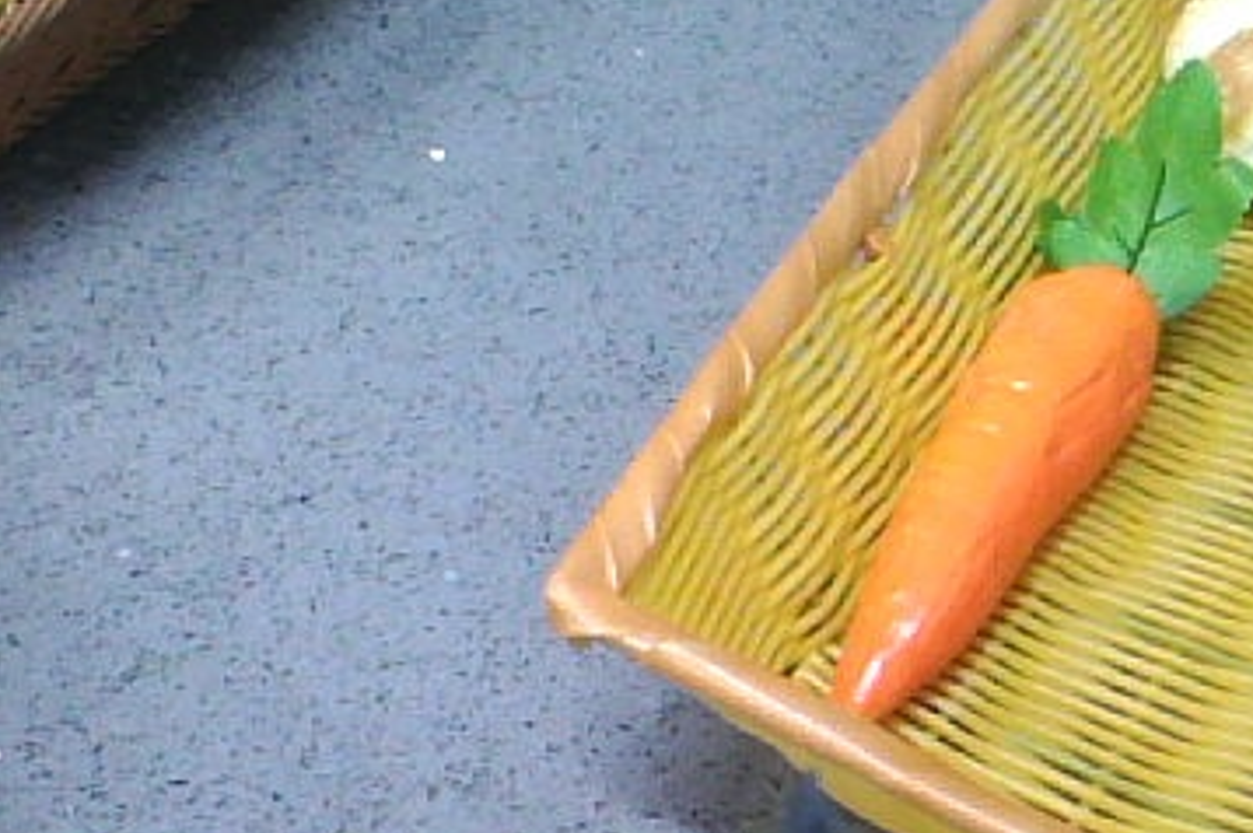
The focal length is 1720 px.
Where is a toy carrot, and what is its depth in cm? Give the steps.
Pixel: (1044, 407)
Endpoints: (973, 357), (1123, 439)
Span in the image = sqrt((1123 - 973)**2 + (439 - 357)**2) = 171 px
Actual span ~ 3.8 cm
Distance = focal length * actual span / span in the image = 1720 * 3.8 / 171 = 38.2 cm
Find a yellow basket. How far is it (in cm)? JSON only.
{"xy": [1216, 750], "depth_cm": 36.2}
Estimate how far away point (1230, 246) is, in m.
0.465
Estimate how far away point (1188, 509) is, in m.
0.407
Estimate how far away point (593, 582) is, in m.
0.320
